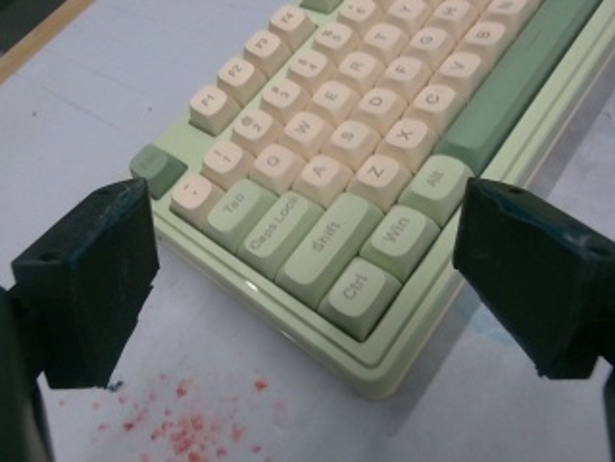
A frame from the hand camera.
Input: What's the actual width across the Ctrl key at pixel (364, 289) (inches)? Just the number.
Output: 0.6
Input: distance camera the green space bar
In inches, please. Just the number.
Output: 5.7
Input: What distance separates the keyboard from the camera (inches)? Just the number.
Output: 6.4
